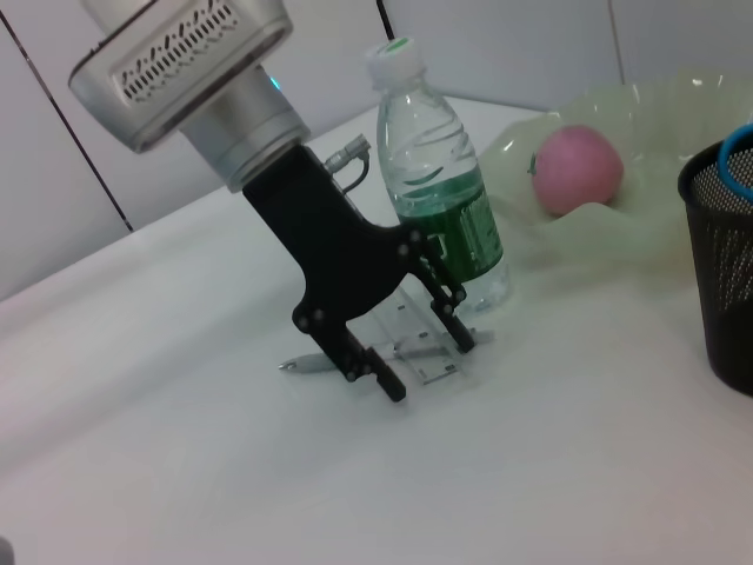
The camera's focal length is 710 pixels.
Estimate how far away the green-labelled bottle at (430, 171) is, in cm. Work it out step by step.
Real size ~ 17.7 cm
Edges: (390, 40), (473, 307)
Size in the image = sqrt((473 - 390)**2 + (307 - 40)**2) = 280 px
Depth = focal length * real size / size in the image = 710 * 17.7 / 280 = 44.9 cm
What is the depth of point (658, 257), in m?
0.454
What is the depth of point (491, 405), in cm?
40.1
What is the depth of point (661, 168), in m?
0.553
